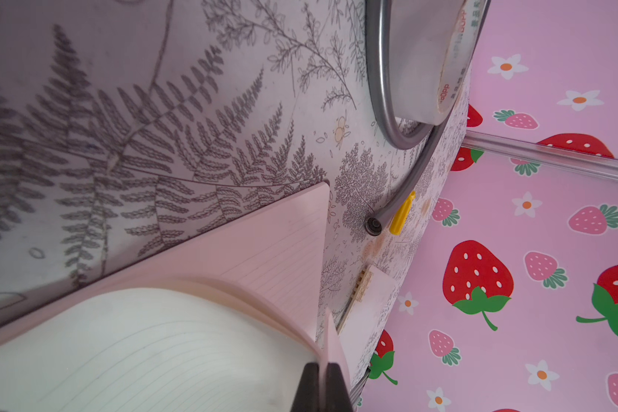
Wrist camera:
<question>If the gripper were to line up with the curled page at <156, 346>, would it shift left or right? Tell me briefly.</question>
<answer>Left, I think.</answer>
